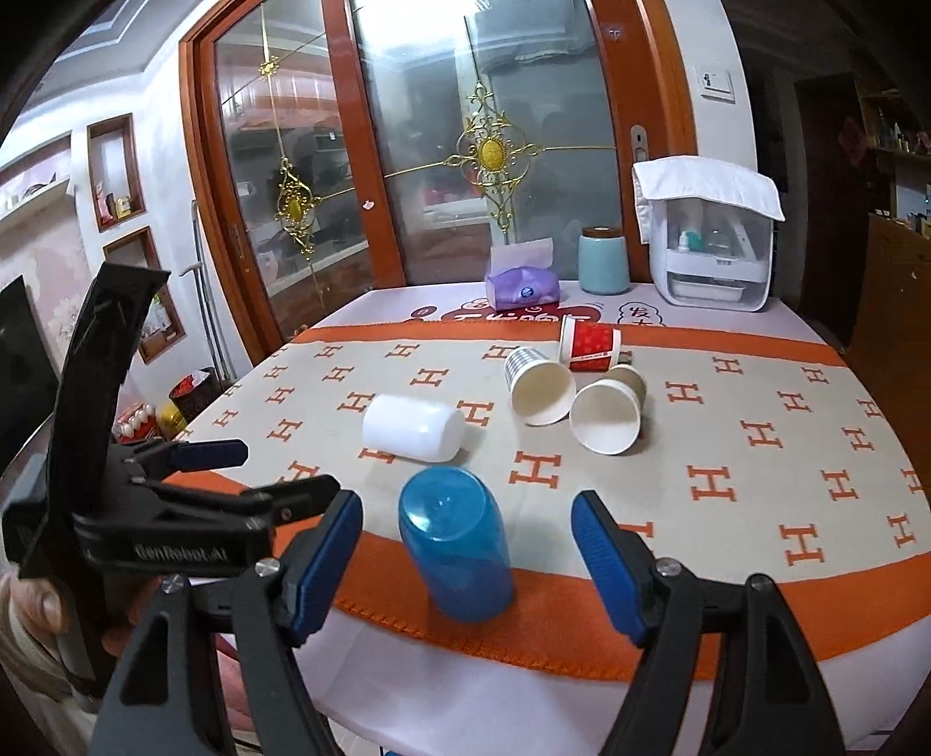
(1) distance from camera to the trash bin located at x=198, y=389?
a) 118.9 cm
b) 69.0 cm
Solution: a)
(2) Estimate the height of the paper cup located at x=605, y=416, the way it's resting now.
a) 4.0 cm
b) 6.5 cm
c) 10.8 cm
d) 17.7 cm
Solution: b)
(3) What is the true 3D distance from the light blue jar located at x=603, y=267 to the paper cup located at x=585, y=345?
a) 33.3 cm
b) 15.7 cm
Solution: a)
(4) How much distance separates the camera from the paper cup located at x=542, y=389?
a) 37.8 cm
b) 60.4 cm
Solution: a)
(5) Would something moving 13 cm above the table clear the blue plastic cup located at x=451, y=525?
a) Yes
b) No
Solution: a)
